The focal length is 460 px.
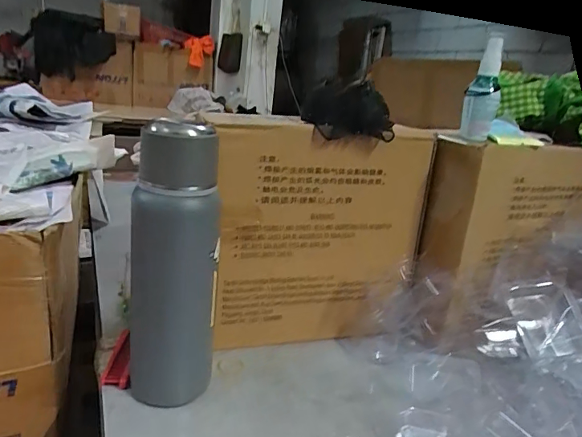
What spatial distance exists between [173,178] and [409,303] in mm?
311

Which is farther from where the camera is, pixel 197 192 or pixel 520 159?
pixel 520 159

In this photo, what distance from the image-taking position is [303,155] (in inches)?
20.15

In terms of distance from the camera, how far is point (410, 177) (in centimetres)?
56.5

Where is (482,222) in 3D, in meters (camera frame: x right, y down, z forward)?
(0.231, 0.004, 0.560)

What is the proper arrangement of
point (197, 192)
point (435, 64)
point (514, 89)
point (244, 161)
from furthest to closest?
point (435, 64) > point (514, 89) > point (244, 161) > point (197, 192)

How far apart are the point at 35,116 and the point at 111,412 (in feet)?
2.962

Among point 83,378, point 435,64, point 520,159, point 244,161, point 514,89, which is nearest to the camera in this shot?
point 244,161

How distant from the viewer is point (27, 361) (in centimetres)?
50.8

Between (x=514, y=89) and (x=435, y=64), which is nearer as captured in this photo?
(x=514, y=89)

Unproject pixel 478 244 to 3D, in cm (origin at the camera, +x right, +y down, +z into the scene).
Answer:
(23.0, 3.2, 57.1)

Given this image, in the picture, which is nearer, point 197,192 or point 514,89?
point 197,192

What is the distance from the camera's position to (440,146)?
57.6 cm

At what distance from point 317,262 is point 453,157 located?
0.208 m

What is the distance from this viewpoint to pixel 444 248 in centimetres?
56.9

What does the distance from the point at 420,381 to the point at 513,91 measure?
1.361 feet

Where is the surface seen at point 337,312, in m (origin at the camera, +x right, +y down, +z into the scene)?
(0.060, 0.122, 0.598)

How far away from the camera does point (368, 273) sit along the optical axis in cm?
59.4

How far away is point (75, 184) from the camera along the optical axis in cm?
69.6

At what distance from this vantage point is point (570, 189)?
0.618m

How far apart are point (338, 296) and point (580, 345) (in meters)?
0.270

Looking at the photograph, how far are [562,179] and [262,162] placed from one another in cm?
39.8

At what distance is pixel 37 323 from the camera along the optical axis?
0.500 m
